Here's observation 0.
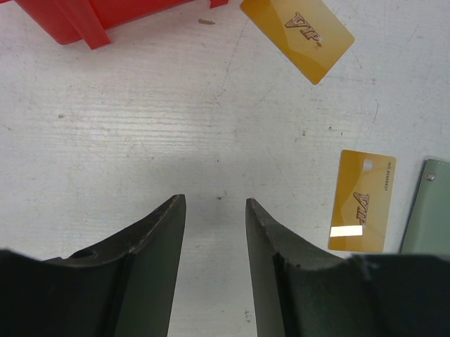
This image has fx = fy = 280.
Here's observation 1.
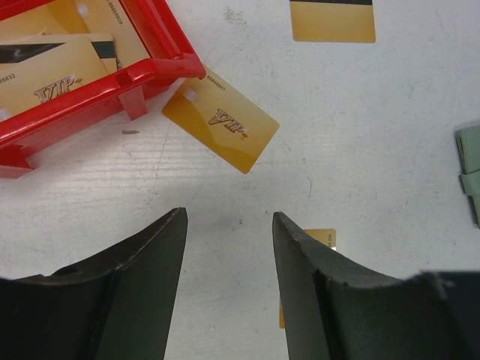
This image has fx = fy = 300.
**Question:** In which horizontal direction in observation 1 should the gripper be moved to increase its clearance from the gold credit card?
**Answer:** left

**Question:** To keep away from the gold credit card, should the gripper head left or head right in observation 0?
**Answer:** left

